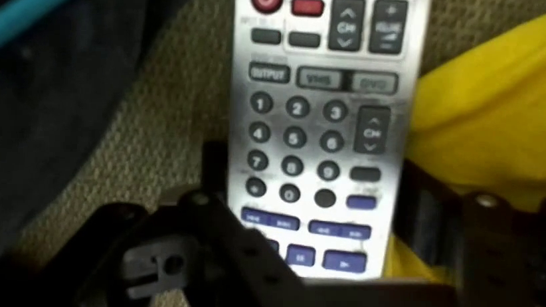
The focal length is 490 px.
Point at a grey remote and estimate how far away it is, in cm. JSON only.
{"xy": [331, 5], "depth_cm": 12.6}
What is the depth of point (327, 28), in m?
0.128
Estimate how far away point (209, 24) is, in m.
0.147
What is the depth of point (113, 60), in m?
0.093
